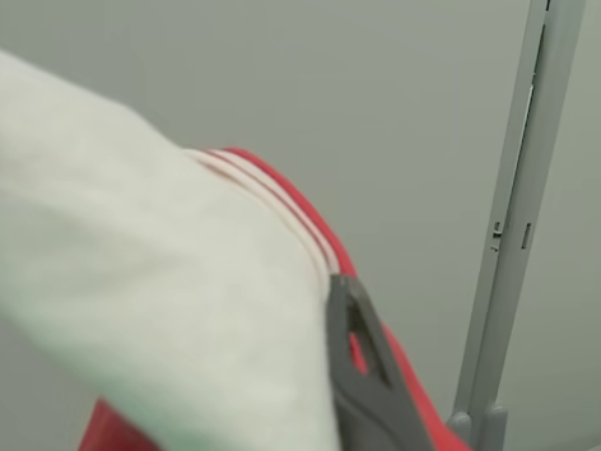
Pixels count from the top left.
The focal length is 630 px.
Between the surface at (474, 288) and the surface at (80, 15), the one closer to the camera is the surface at (80, 15).
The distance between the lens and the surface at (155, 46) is 51 cm.
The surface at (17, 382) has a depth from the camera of 52 cm.
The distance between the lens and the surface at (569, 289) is 86 cm.
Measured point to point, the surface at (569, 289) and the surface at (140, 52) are 66 cm apart.
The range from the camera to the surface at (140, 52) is 50 cm.
